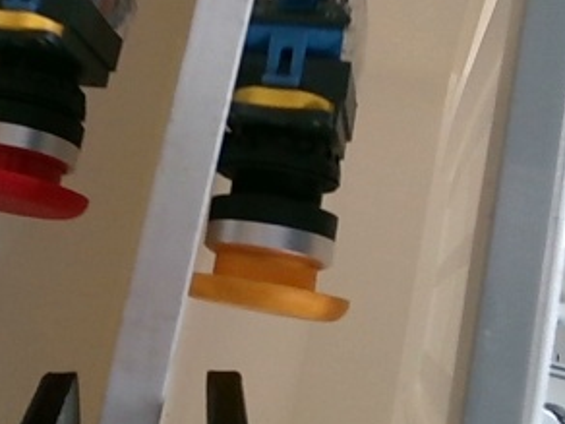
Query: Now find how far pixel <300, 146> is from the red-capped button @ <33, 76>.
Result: 6.4 cm
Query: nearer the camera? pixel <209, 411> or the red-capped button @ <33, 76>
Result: pixel <209, 411>
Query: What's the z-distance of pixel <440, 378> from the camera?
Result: 15.0 cm
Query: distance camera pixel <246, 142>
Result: 16.1 cm
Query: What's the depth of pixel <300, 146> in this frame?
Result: 16.1 cm
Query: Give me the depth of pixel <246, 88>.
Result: 15.7 cm
